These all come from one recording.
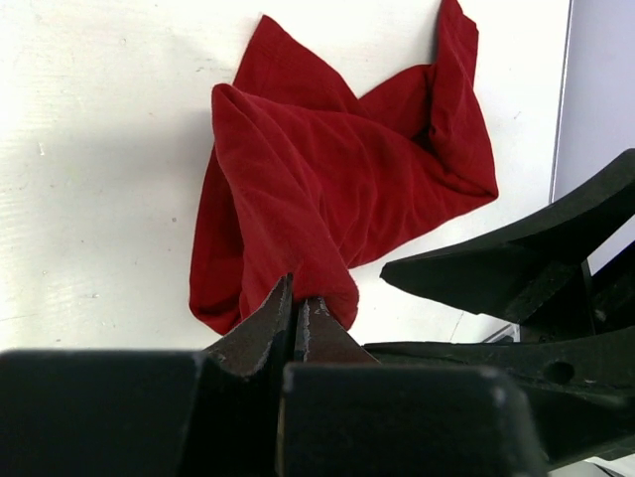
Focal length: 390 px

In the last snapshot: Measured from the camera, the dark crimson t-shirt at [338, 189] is 12.9 in away.
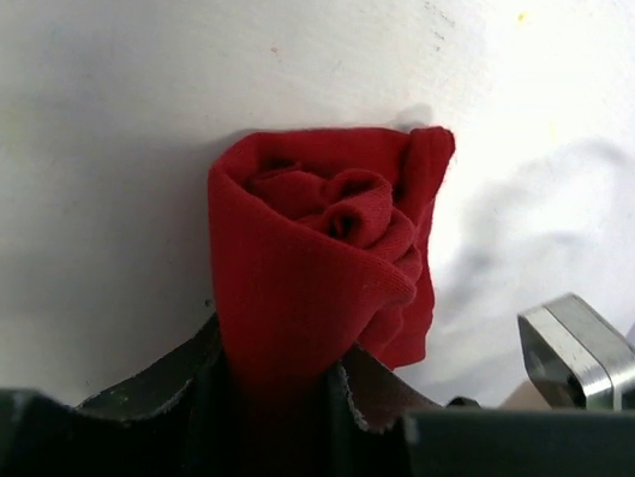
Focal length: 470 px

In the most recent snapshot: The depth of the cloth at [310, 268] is 4.1 in.
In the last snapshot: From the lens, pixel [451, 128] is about 7.2 in away.
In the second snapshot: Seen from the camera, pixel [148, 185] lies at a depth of 4.6 in.
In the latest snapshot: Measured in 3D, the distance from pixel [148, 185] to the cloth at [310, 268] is 1.8 in.
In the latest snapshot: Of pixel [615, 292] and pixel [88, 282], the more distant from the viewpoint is pixel [615, 292].
